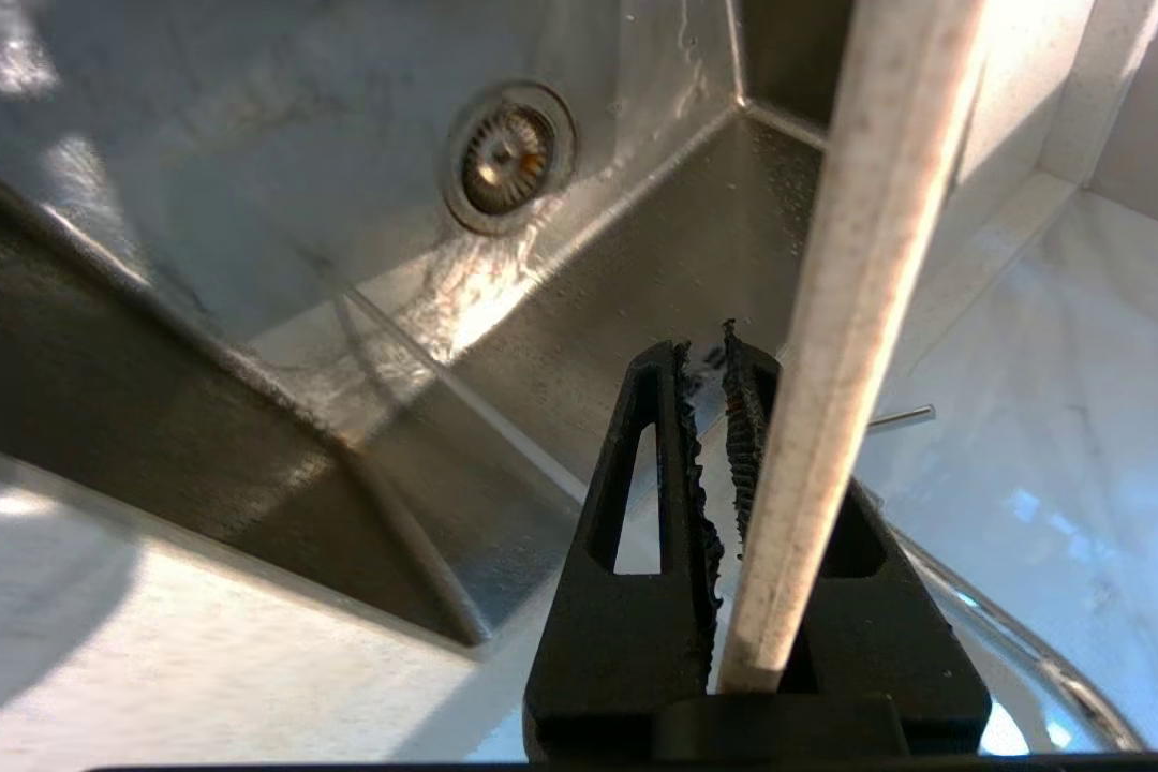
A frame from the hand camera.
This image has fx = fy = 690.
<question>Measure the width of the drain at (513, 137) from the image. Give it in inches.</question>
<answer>4.5</answer>
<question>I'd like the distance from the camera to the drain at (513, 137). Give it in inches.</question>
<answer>19.7</answer>
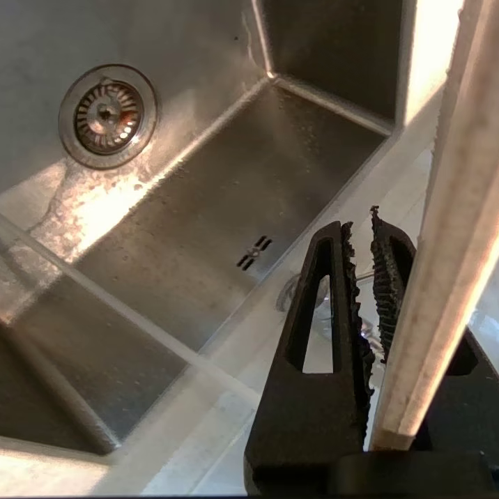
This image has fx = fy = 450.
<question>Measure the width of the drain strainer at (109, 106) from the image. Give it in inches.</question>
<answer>4.2</answer>
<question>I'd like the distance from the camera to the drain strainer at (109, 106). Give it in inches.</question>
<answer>18.6</answer>
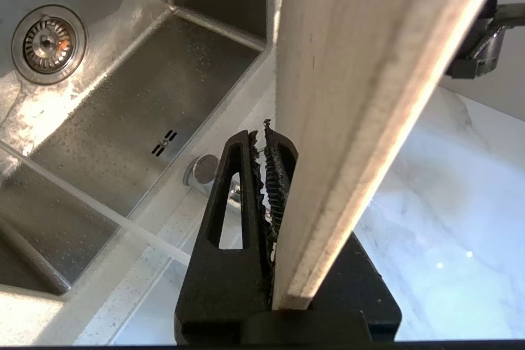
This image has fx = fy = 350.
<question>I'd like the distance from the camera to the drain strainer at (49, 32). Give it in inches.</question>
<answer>19.3</answer>
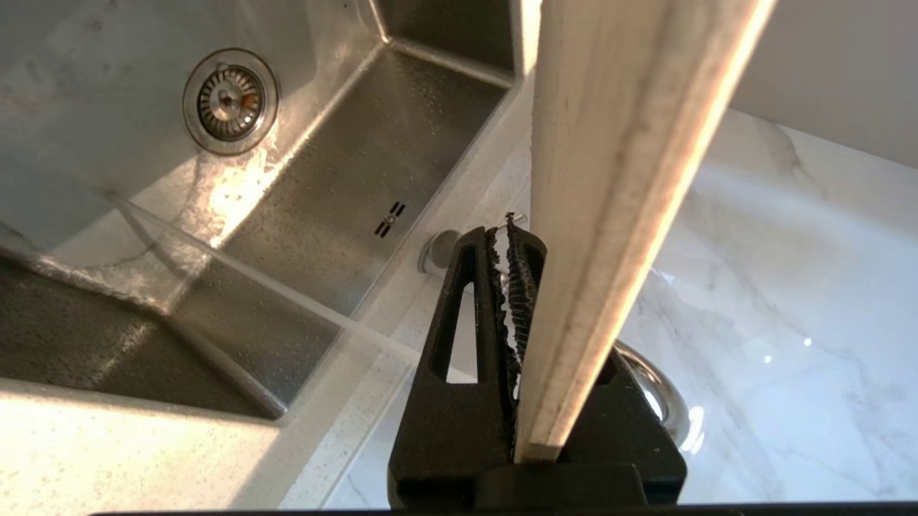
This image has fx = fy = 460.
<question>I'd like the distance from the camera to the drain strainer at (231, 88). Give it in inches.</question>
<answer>19.5</answer>
